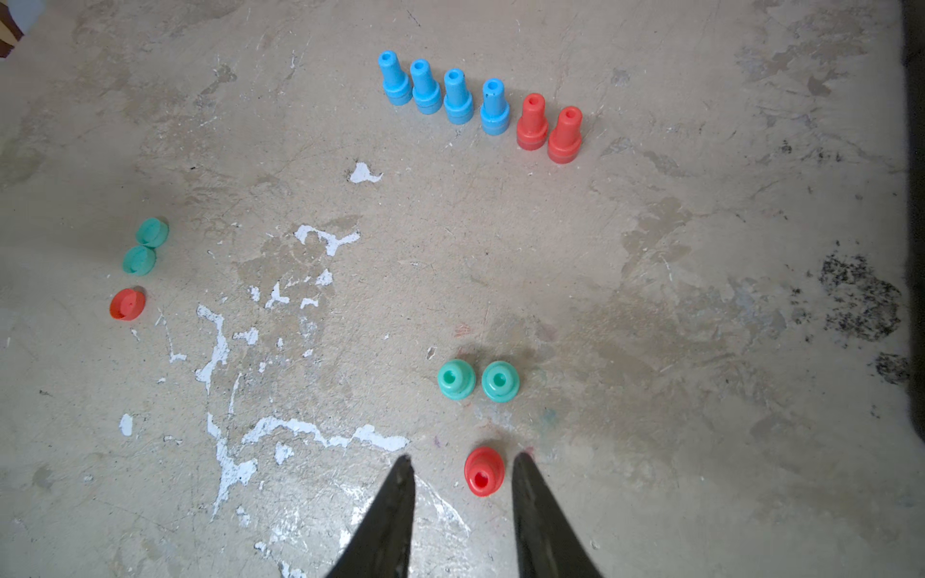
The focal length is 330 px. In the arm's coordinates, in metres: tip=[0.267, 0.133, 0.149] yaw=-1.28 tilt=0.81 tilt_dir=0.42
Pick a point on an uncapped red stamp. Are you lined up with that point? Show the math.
Uncapped red stamp: at (483, 472)
Where the gripper would land, going straight down: (488, 437)
Gap right in the picture ≈ -0.001 m
Gap up in the picture ≈ -0.015 m
Picture right, in the arm's axes = (cos(yaw), sin(yaw)) = (cos(-1.28), sin(-1.28)) = (0.287, -0.958)
Picture up, in the arm's axes = (-sin(yaw), cos(yaw)) = (0.958, 0.287)
Move = gap right × picture right + gap up × picture up = -0.001 × (0.287, -0.958) + (-0.015) × (0.958, 0.287) = (-0.015, -0.003) m
New position = tip + move = (0.267, 0.133) + (-0.015, -0.003) = (0.252, 0.130) m
Distance to move = √((-0.015)² + (-0.003)²) = 0.015 m
Lined up (within 0.02 m)? 0.015 < 0.02, so yes
